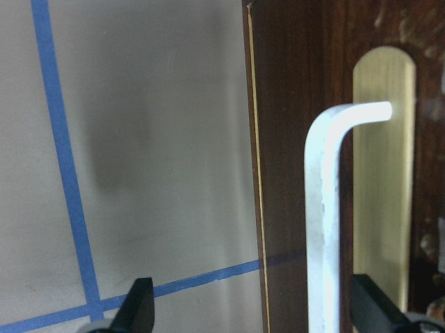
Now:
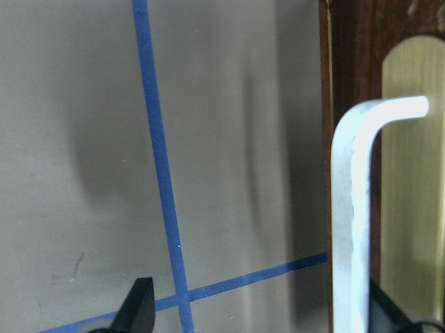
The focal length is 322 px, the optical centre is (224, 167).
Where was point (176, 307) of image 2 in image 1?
[88, 317]
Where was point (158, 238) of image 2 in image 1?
[65, 246]
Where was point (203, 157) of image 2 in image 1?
[114, 162]
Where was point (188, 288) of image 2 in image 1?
[100, 298]
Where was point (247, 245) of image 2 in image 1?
[165, 254]
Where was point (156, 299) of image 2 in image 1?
[68, 308]
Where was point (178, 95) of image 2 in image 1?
[84, 98]
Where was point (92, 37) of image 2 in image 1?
out of view
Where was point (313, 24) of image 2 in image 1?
[235, 28]
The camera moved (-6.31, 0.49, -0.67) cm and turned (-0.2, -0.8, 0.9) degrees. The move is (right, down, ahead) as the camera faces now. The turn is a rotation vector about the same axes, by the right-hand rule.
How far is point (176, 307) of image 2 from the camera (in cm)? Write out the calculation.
In image 1: (88, 317)
Lens distortion: small
With the camera's turn undone = (88, 317) rotated by (0.2, 0.8, -0.9) degrees = (96, 317)
Shift in x = 96 − 176 = -80 px
Pixels from centre = 96 − 224 = -128 px
Depth = (focal length × move right − pixels from centre × move ahead) / shift = (322 × (-6.31) − (-128) × (-0.67)) / (-80) = (-2031.82 − 85.76) / (-80) = -2117.58 / (-80) = 26.5 cm
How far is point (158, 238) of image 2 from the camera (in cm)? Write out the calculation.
In image 1: (65, 246)
Lens distortion: small
With the camera's turn undone = (65, 246) rotated by (0.2, 0.8, -0.9) degrees = (72, 247)
Shift in x = 72 − 158 = -86 px
Pixels from centre = 72 − 224 = -152 px
Depth = (focal length × move right − pixels from centre × move ahead) / shift = (322 × (-6.31) − (-152) × (-0.67)) / (-86) = (-2031.82 − 101.84) / (-86) = -2133.66 / (-86) = 24.8 cm
